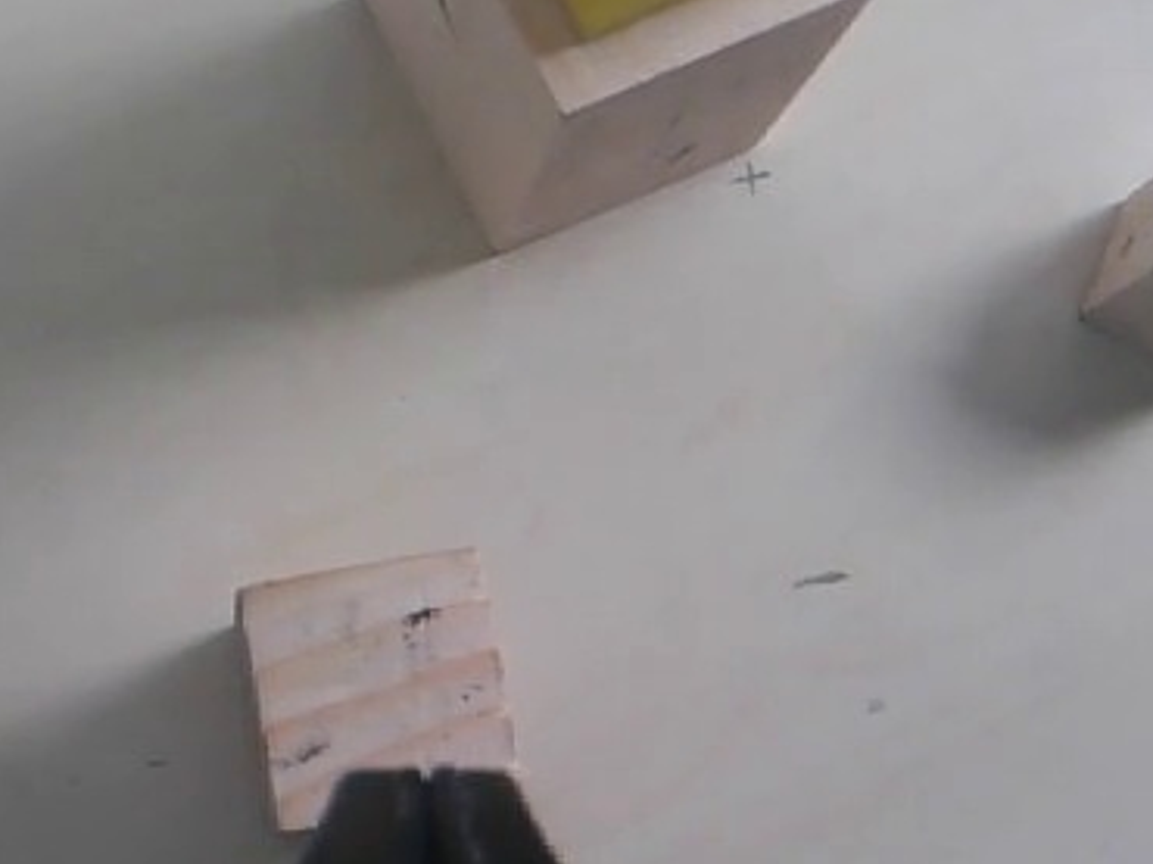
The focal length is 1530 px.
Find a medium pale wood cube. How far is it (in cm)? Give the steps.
Location: (372, 656)
Edges: (259, 711), (500, 664)
Size in pixels = sqrt((500 - 259)^2 + (711 - 664)^2) = 246 px
Physical size: about 4.9 cm
Depth = focal length * physical size / size in pixels = 1530 * 4.9 / 246 = 30.5 cm
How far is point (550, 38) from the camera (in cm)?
31.0
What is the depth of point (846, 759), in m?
0.36
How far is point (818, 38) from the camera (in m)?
0.34
